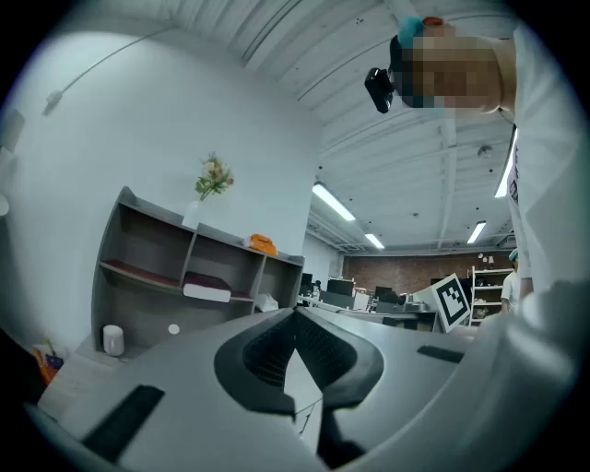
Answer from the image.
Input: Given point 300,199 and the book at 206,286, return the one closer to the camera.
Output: the book at 206,286
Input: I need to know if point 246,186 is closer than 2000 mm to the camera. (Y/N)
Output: Y
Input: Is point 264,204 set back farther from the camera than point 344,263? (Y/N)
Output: N
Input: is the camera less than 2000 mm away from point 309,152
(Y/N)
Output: Y
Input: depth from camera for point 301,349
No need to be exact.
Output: 93 mm
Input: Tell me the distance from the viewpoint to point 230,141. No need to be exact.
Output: 686 mm
